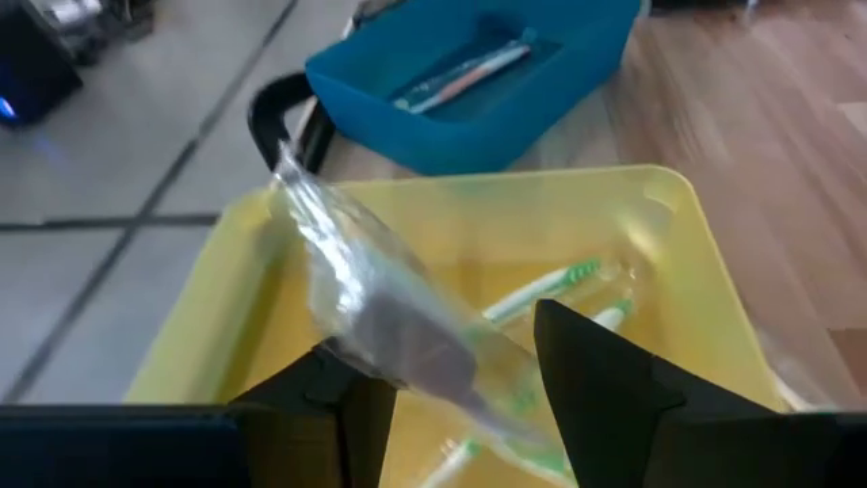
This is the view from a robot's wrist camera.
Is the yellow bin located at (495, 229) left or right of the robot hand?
Right.

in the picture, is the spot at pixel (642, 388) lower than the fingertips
Yes.

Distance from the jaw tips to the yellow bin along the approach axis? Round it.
About 16 cm.

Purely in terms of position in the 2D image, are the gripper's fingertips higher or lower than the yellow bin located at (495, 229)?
Lower.

